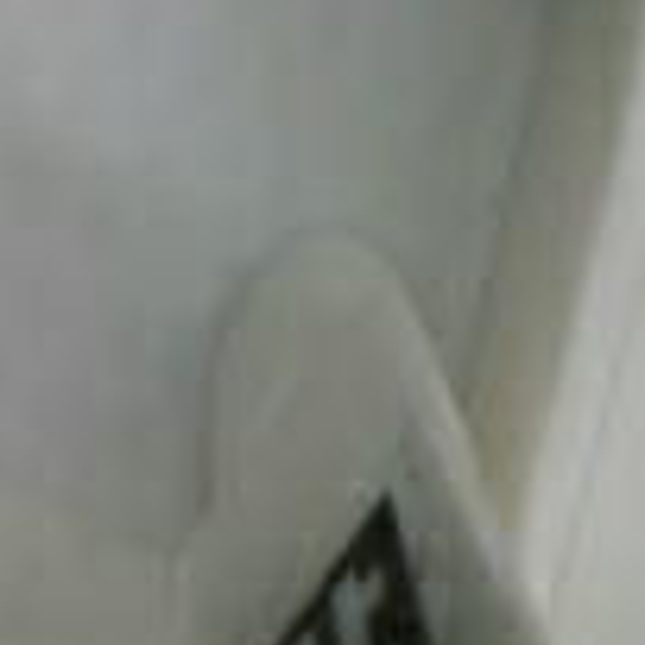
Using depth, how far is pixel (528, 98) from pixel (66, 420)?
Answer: 70 millimeters
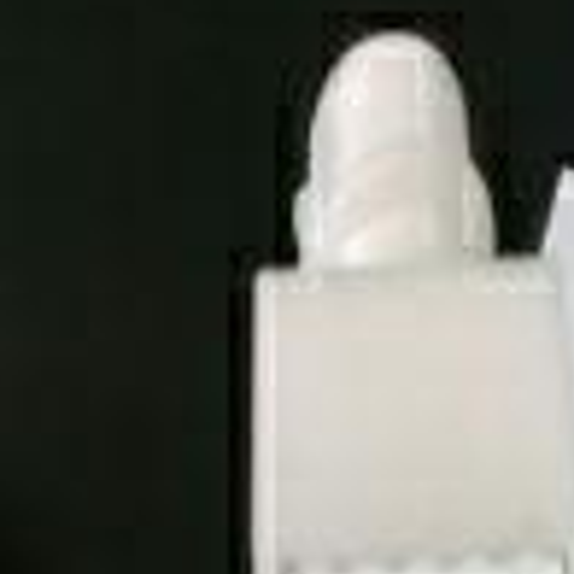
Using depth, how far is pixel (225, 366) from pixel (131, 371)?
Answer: 18 millimeters
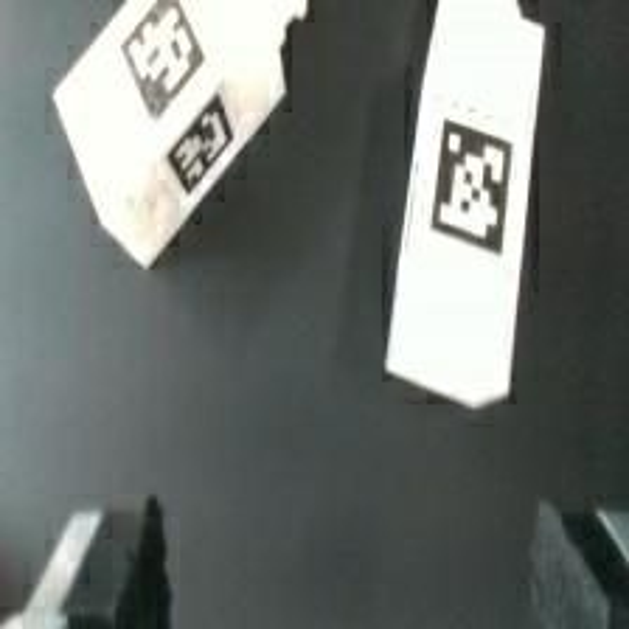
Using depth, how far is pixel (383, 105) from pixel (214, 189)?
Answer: 64 millimeters
